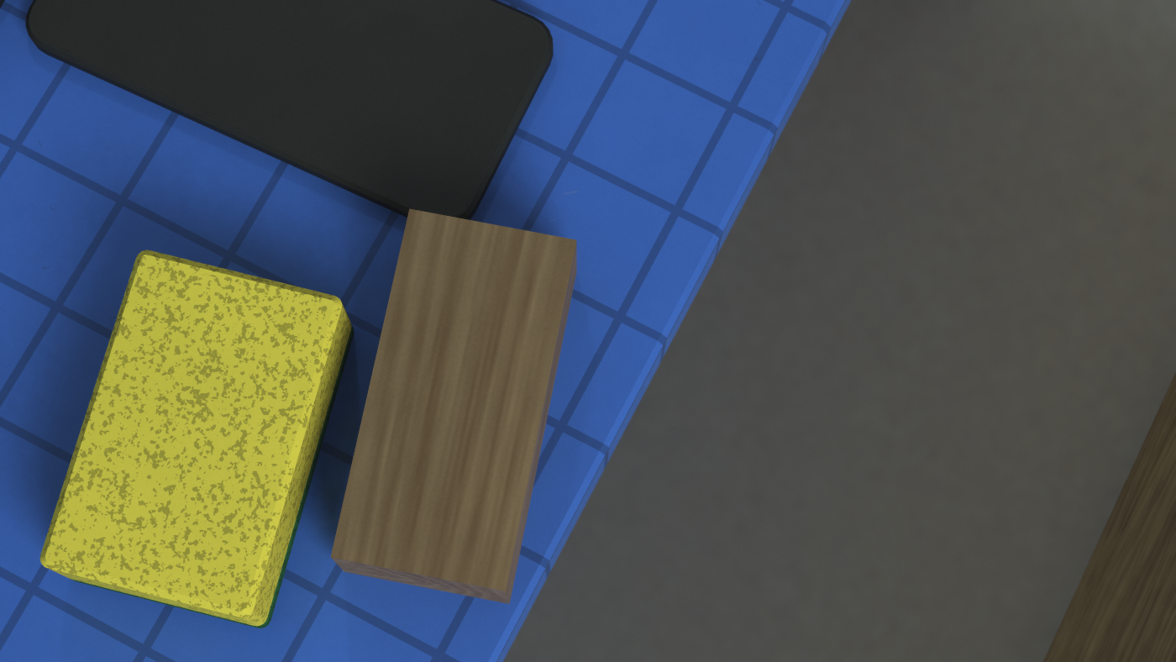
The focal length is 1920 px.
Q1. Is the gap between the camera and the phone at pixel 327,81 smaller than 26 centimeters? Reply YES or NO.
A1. NO

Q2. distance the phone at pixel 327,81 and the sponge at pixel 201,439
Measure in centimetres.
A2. 12.7 centimeters

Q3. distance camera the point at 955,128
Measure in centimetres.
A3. 158.1 centimeters

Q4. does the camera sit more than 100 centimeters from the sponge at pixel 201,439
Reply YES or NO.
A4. NO

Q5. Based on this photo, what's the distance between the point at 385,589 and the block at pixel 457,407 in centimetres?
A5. 6.4 centimeters

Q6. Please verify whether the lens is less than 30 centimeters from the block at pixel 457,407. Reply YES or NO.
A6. NO

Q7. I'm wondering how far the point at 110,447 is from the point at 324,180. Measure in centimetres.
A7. 11.2 centimeters

